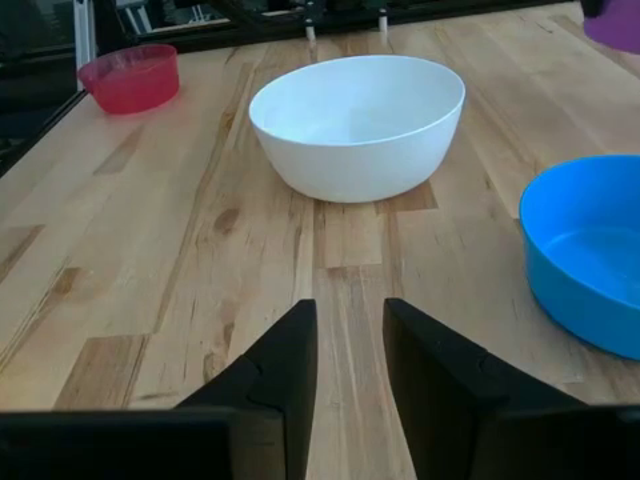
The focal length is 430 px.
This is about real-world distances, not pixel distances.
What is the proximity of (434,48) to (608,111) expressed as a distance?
0.821 ft

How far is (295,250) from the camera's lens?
0.29 m

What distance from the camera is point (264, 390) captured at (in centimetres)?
6.2

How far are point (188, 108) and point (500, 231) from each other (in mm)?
386

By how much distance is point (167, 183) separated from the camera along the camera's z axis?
15.05 inches

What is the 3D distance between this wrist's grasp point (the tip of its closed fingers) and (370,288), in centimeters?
15.3

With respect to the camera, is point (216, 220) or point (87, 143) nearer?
point (216, 220)

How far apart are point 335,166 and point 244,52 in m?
0.45

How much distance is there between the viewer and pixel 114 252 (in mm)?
315

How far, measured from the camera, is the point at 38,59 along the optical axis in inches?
27.65

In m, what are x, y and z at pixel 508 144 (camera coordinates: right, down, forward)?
(0.158, -0.080, 0.365)

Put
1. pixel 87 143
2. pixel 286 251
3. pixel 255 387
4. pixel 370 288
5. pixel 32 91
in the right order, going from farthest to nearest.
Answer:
pixel 32 91
pixel 87 143
pixel 286 251
pixel 370 288
pixel 255 387

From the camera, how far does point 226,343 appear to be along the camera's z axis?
0.24 m

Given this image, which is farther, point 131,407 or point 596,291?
point 131,407

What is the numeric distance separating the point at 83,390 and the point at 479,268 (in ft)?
0.77

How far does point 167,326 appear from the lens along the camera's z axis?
256 mm

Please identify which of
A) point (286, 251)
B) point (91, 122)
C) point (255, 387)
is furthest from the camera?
point (91, 122)

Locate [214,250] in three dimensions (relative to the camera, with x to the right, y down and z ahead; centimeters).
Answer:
(-7.5, 0.7, 30.5)

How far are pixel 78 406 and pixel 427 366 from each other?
215 millimetres

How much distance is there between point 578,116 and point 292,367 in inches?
16.29

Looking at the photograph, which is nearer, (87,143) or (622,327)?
(622,327)

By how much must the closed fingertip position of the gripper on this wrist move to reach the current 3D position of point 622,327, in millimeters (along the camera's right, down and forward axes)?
(122, 19, 79)

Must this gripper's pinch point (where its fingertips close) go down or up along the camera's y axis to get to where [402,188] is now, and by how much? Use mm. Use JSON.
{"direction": "up", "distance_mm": 56}

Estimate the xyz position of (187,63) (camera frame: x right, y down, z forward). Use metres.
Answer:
(-0.202, -0.269, 0.652)

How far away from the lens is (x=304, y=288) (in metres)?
0.27

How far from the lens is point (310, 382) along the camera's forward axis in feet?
0.27

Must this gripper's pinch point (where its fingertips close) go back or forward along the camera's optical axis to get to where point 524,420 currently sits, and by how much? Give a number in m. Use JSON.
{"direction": "back", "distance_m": 0.061}
